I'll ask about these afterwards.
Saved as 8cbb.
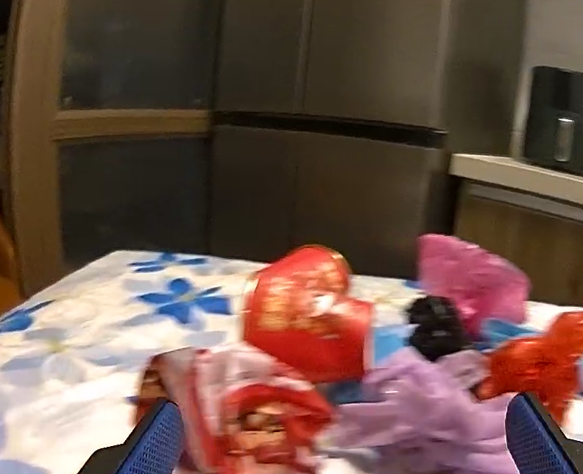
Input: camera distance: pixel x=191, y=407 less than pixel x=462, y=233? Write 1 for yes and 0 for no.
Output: 1
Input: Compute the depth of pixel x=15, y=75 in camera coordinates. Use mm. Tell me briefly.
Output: About 883 millimetres.
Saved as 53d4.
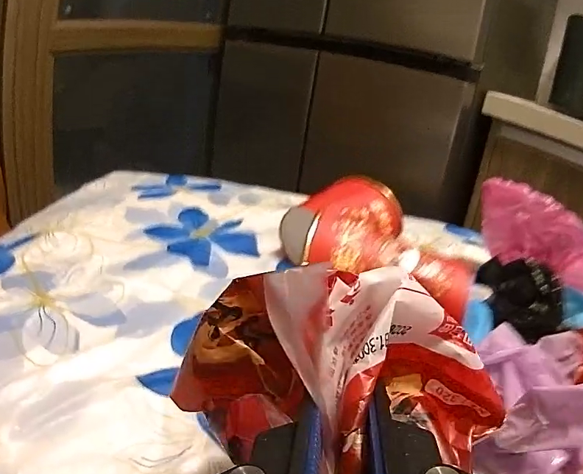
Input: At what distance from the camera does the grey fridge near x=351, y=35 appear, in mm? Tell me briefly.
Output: Approximately 911 millimetres.
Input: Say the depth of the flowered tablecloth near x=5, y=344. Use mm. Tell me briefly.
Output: Depth: 213 millimetres.
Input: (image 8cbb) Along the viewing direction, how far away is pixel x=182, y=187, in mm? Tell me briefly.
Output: 1397 millimetres from the camera.
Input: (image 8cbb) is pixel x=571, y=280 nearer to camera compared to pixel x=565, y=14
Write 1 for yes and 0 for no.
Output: 1
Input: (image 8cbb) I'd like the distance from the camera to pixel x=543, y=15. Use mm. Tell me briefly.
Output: 1226 millimetres from the camera.
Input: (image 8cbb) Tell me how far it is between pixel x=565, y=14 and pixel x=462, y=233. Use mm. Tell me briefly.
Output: Best guess: 931 millimetres.
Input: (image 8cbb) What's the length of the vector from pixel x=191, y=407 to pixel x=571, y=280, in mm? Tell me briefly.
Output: About 922 millimetres.
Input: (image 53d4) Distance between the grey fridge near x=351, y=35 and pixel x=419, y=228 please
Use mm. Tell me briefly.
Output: Just about 617 millimetres.
